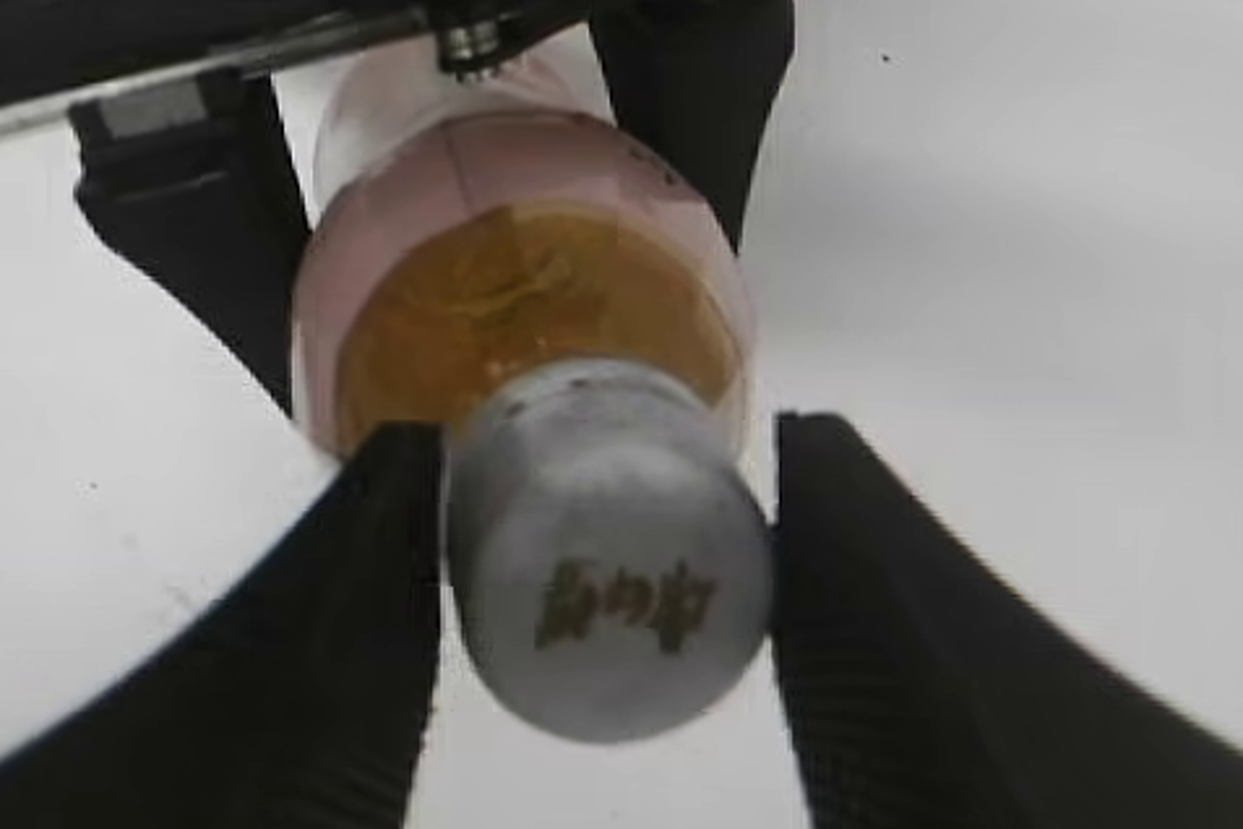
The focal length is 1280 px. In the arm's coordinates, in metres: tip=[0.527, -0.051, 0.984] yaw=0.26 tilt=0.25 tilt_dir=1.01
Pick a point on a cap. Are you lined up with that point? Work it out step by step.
Cap: pixel (611, 556)
Spot straight below the gripper: (611, 515)
Error right in the image ≈ -0.003 m
Error up in the image ≈ 0.002 m
Image right, in the arm's axes = (cos(yaw), sin(yaw)) = (cos(0.26), sin(0.26)) = (0.966, 0.257)
Image up, in the arm's axes = (-sin(yaw), cos(yaw)) = (-0.257, 0.966)
Move = error right × image right + error up × image up = -0.003 × (0.966, 0.257) + 0.002 × (-0.257, 0.966) = (-0.003, 0.001) m
Target = tip + move = (0.527, -0.051) + (-0.003, 0.001) = (0.524, -0.050) m
Distance to move = √((-0.003)² + 0.001²) = 0.003 m
Lined up (within 0.02 m)? 0.003 < 0.02, so yes
